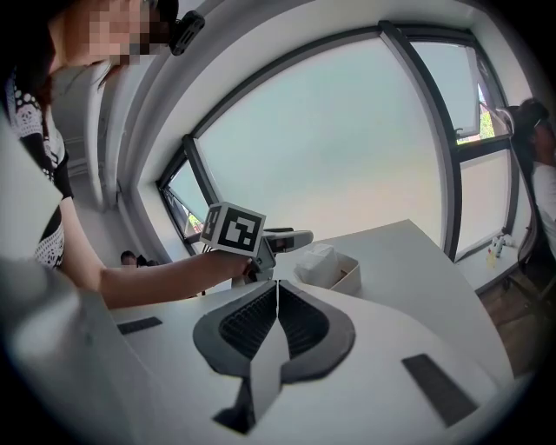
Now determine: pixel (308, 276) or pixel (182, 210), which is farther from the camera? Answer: I think pixel (182, 210).
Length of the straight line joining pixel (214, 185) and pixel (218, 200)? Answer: About 13.2 cm.
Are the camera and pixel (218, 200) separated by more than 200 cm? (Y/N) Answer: N
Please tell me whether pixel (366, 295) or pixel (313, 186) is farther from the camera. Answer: Pixel (313, 186) is further.
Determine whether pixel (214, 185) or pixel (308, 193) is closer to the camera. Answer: Pixel (308, 193) is nearer.
